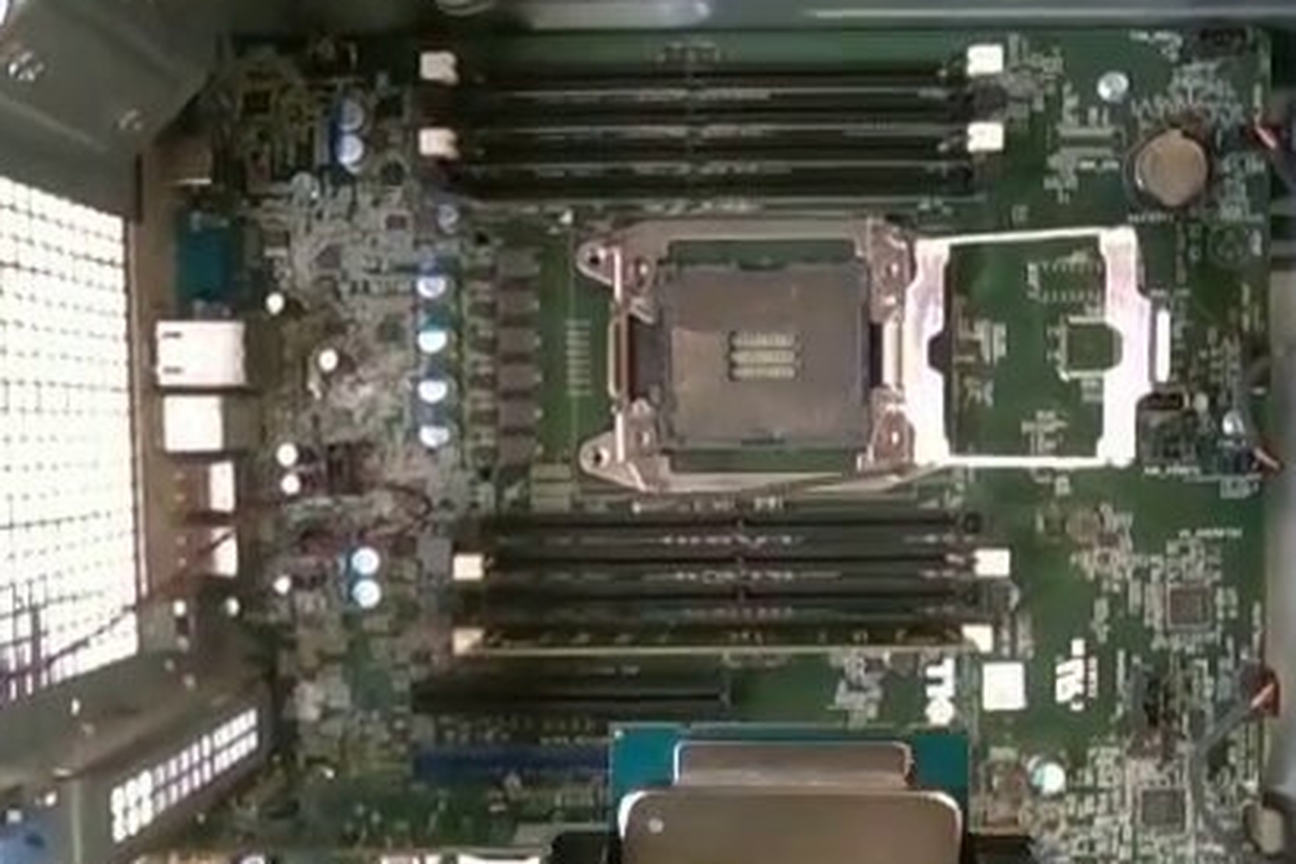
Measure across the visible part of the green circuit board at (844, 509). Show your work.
True span ≈ 28.0 cm
Edge pixels: (280, 512), (1260, 508)
Span in the image = √((1260 − 280)² + (512 − 508)²) = 980 px
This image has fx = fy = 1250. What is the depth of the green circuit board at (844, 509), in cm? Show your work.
Depth = focal length × true span ÷ span in the image = 1250 × 28.0 ÷ 980 = 35.7 cm
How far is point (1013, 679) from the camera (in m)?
0.359
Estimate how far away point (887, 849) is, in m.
0.154
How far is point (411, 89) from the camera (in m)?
0.350
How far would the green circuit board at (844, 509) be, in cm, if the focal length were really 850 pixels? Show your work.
Depth = focal length × true span ÷ span in the image = 850 × 28.0 ÷ 980 = 24.3 cm
